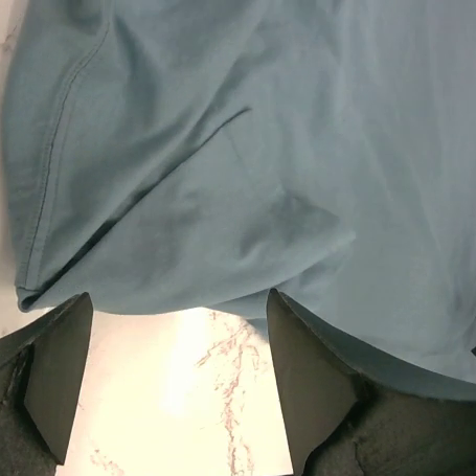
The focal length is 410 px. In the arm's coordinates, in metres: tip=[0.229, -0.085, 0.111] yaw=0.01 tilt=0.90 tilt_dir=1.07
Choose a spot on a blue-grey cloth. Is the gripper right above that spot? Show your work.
Blue-grey cloth: at (209, 152)
Spot straight below the gripper: (87, 267)
Offset right in the picture ≈ 0.087 m
Offset up in the picture ≈ 0.069 m
Picture right, in the arm's axes = (cos(yaw), sin(yaw)) = (cos(0.01), sin(0.01)) = (1.000, 0.010)
Picture up, in the arm's axes = (-sin(yaw), cos(yaw)) = (-0.010, 1.000)
Move = offset right × picture right + offset up × picture up = 0.087 × (1.000, 0.010) + 0.069 × (-0.010, 1.000) = (0.086, 0.070) m
Goal = tip + move = (0.229, -0.085) + (0.086, 0.070) = (0.315, -0.015) m
Distance to move = √(0.086² + 0.070²) = 0.111 m
Lined up (within 0.02 m)? 0.111 ≥ 0.02, so no
